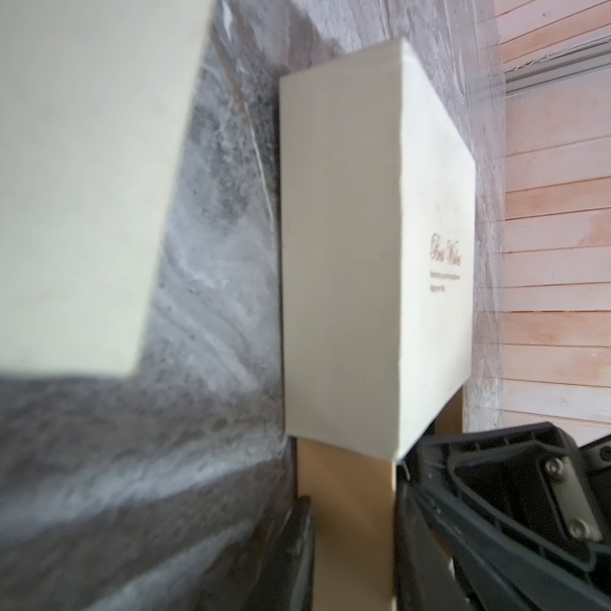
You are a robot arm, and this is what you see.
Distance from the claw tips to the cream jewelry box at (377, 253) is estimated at 65 millimeters.
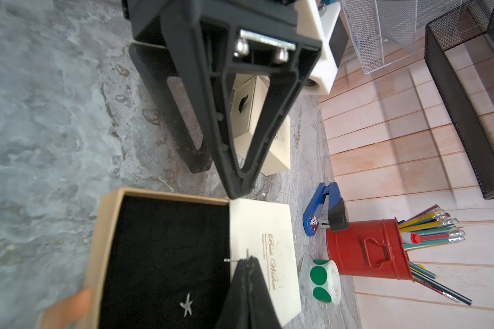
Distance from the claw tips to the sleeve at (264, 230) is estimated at 61 millimeters.
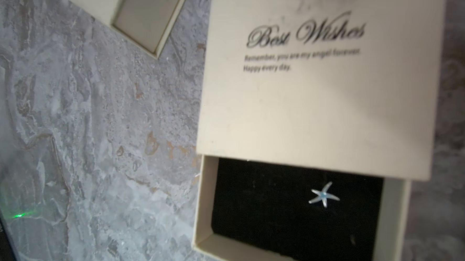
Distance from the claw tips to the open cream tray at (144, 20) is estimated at 149 millimeters.
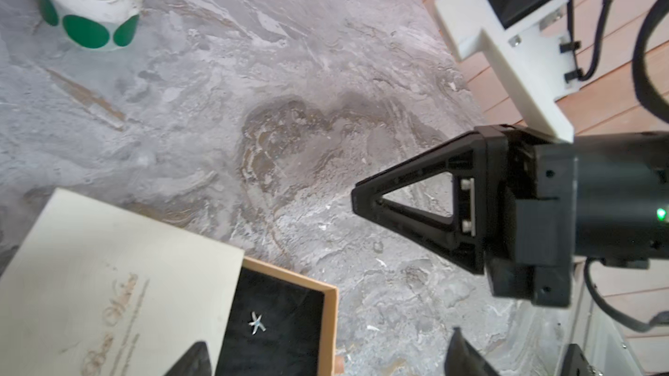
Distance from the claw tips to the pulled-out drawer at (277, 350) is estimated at 117 millimeters.
